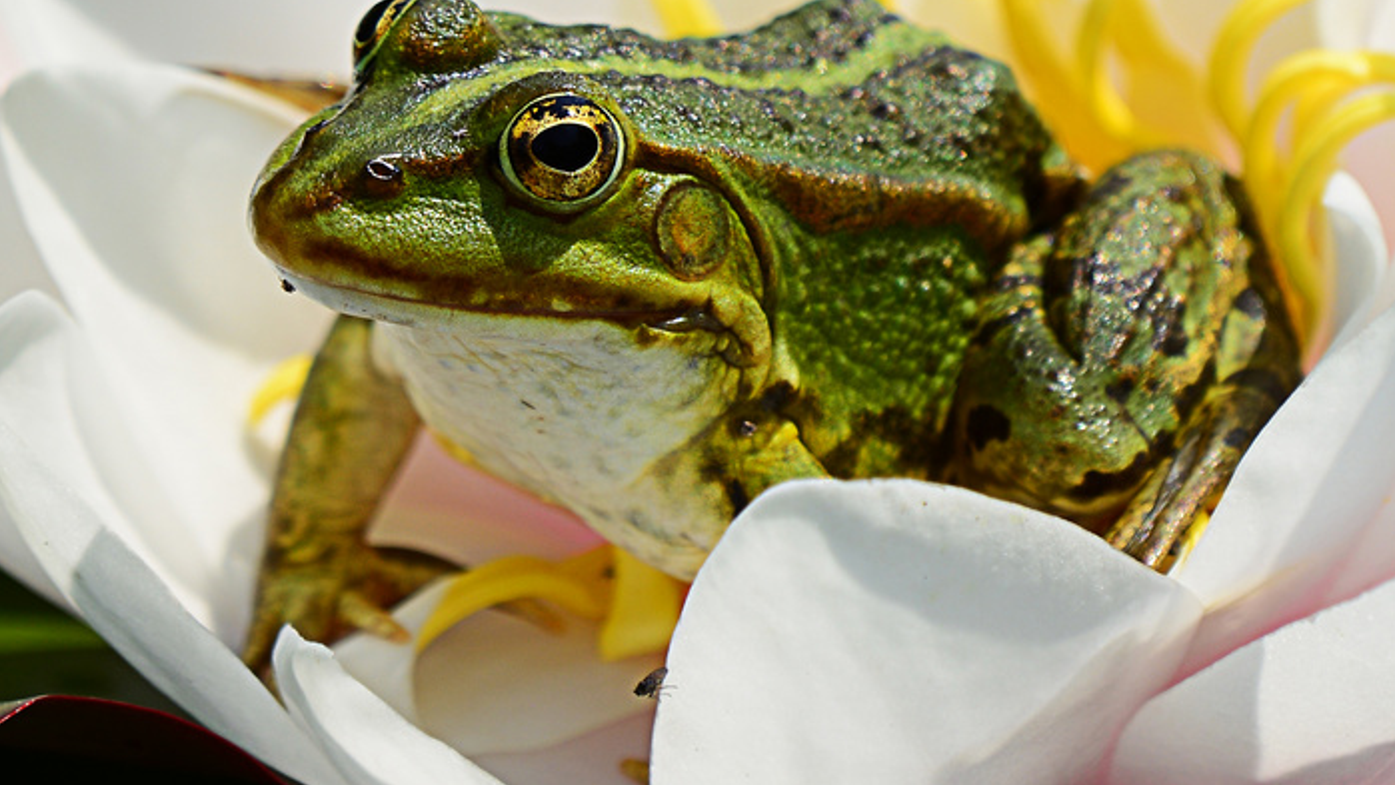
the frog @ (x=742, y=292) range from camera (mm) = 149
width of the frog @ (x=742, y=292) (mm) = 28
